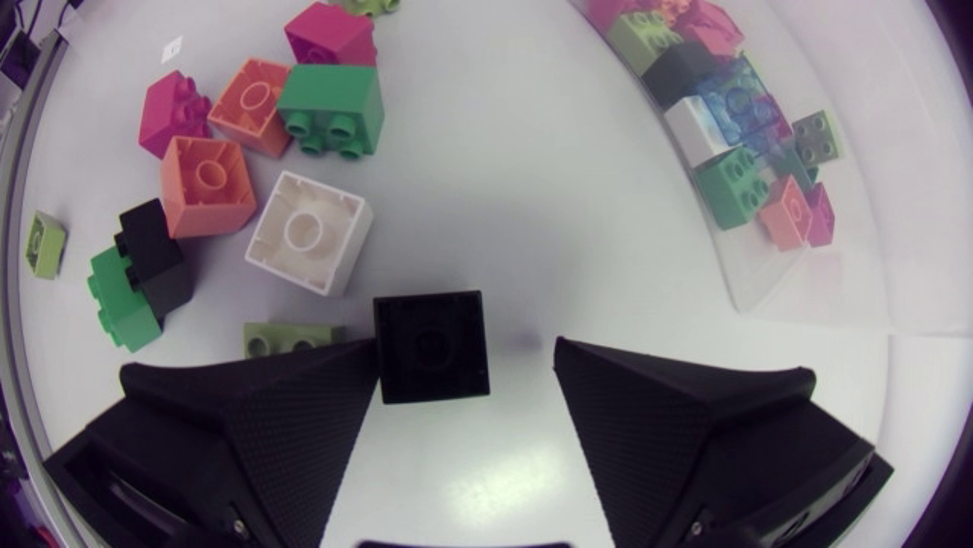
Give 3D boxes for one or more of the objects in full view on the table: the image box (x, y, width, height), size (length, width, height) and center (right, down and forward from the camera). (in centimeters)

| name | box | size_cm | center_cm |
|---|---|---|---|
| white toy block | [245, 170, 129, 127] | [3.6, 3.2, 2.4] | [-5.7, -1.1, 10.4] |

